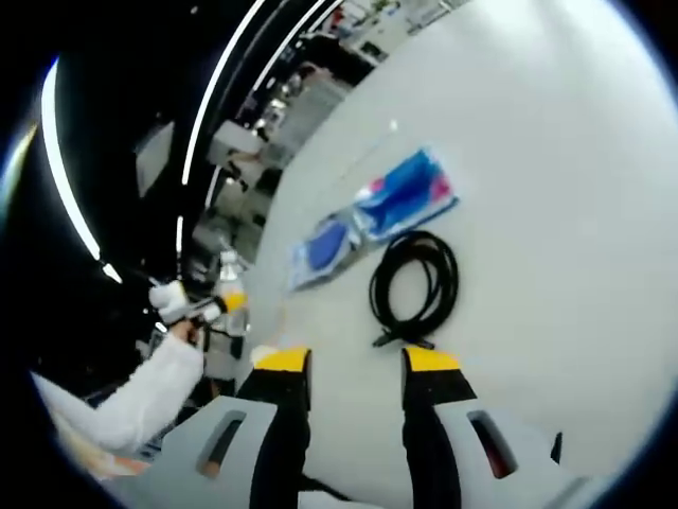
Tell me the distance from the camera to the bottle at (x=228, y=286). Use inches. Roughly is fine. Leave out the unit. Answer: 15
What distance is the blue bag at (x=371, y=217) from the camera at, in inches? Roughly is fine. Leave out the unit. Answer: 12
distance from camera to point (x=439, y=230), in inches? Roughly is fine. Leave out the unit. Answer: 9
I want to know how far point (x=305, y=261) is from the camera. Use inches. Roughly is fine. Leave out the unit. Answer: 17
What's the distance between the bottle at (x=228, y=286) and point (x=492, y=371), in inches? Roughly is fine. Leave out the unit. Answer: 17
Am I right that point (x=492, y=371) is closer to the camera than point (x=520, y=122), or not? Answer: Yes
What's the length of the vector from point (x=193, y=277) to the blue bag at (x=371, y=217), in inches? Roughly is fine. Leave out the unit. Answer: 217
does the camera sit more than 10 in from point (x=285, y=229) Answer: Yes
